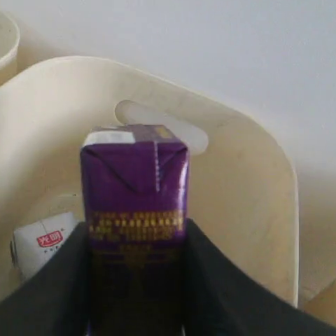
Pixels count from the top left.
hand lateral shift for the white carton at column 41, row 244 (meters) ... left by 0.063
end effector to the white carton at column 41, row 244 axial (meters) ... 0.101
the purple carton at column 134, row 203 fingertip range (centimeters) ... 4.1
